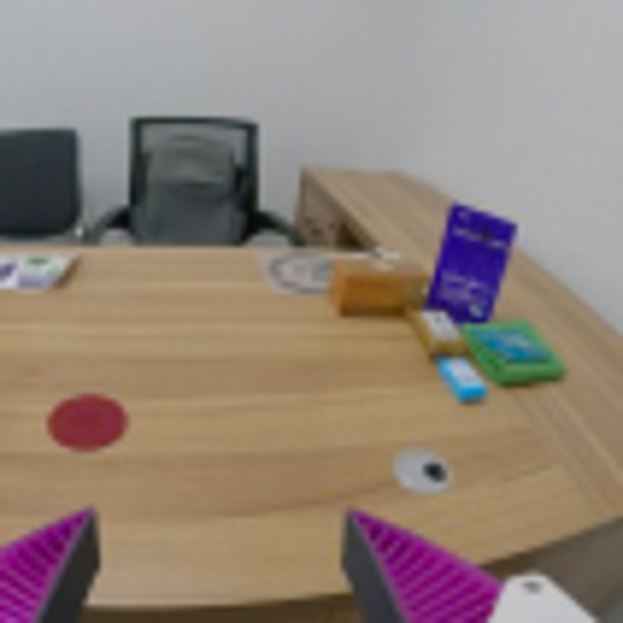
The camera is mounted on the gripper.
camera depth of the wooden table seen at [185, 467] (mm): 503
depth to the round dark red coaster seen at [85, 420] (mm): 530
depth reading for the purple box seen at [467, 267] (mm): 863
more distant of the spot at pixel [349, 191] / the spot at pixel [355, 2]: spot at pixel [355, 2]
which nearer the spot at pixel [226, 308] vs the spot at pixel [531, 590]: spot at pixel [531, 590]
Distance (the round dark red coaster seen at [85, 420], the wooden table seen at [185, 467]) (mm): 133
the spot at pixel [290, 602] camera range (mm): 395
